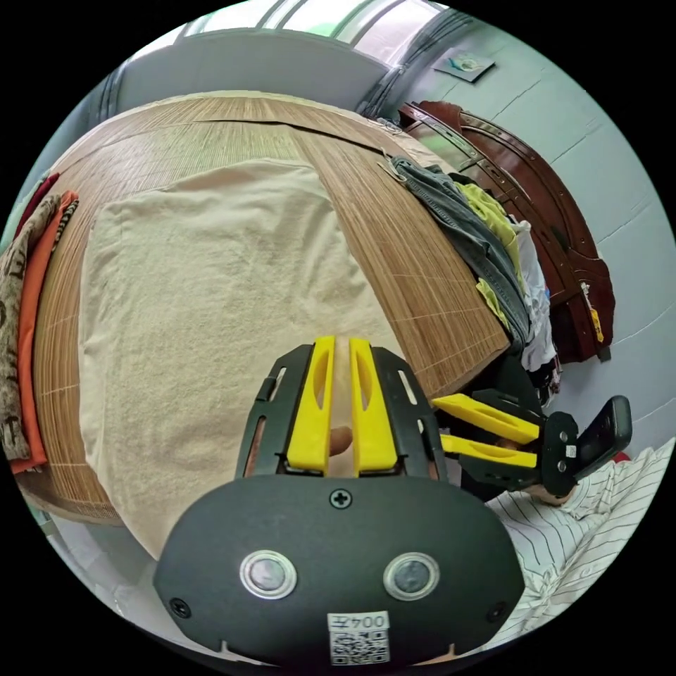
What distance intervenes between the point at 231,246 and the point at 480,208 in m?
0.697

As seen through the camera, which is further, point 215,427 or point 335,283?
point 335,283

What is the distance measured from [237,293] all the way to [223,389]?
0.088 m

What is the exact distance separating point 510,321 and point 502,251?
0.693 feet

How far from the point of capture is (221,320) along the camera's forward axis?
0.155 metres

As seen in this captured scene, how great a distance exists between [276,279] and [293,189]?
14.3 cm

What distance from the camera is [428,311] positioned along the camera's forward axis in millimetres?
310

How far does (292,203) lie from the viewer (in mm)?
214

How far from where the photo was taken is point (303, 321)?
0.198 m

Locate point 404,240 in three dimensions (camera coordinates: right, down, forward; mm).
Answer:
(132, -210, 361)

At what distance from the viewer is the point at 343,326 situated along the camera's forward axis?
0.701ft

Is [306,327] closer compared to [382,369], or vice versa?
[382,369]

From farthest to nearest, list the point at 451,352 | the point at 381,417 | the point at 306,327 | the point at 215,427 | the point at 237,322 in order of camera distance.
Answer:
the point at 451,352 > the point at 306,327 > the point at 237,322 > the point at 215,427 > the point at 381,417

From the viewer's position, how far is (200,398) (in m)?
0.128

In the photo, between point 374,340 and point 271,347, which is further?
point 374,340

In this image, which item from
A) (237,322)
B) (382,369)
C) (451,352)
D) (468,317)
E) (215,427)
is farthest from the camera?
(468,317)

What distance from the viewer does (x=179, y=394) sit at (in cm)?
11.9

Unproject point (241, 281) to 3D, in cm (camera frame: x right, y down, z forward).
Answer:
(-9.5, -6.1, 17.5)

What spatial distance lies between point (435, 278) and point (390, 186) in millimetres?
341

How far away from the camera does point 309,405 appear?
0.080 meters

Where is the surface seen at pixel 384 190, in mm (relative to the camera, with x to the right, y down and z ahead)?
(118, -406, 428)

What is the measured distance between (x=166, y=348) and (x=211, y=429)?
2.89 inches

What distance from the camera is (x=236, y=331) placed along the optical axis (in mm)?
162
